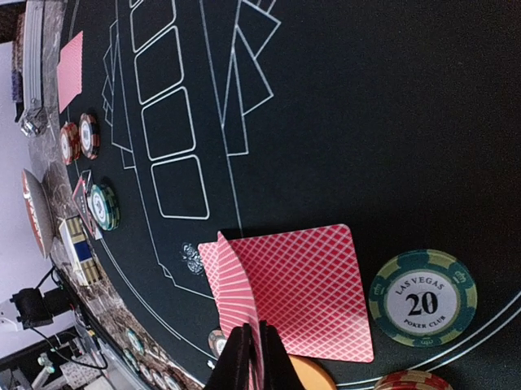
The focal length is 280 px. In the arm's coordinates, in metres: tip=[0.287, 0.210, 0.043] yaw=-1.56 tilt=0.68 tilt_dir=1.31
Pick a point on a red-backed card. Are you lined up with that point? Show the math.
Red-backed card: pixel (303, 272)
Spot straight below the gripper: (293, 301)
Offset right in the picture ≈ 0.003 m
Offset up in the picture ≈ 0.016 m
Picture right, in the arm's axes = (cos(yaw), sin(yaw)) = (cos(-1.56), sin(-1.56)) = (0.011, -1.000)
Picture up, in the arm's axes = (-sin(yaw), cos(yaw)) = (1.000, 0.011)
Move = offset right × picture right + offset up × picture up = 0.003 × (0.011, -1.000) + 0.016 × (1.000, 0.011) = (0.016, -0.003) m
New position = tip + move = (0.287, 0.210) + (0.016, -0.003) = (0.303, 0.207) m
Distance to move = √(0.016² + (-0.003)²) = 0.016 m
Lined up (within 0.02 m)? 0.016 < 0.02, so yes
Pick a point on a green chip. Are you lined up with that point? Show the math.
Green chip: pixel (424, 294)
Spot straight below the gripper: (293, 301)
Offset right in the picture ≈ 0.051 m
Offset up in the picture ≈ 0.021 m
Picture right, in the arm's axes = (cos(yaw), sin(yaw)) = (cos(-1.56), sin(-1.56)) = (0.011, -1.000)
Picture up, in the arm's axes = (-sin(yaw), cos(yaw)) = (1.000, 0.011)
Move = offset right × picture right + offset up × picture up = 0.051 × (0.011, -1.000) + 0.021 × (1.000, 0.011) = (0.022, -0.051) m
New position = tip + move = (0.287, 0.210) + (0.022, -0.051) = (0.309, 0.159) m
Distance to move = √(0.022² + (-0.051)²) = 0.056 m
Lined up (within 0.02 m)? 0.056 ≥ 0.02, so no
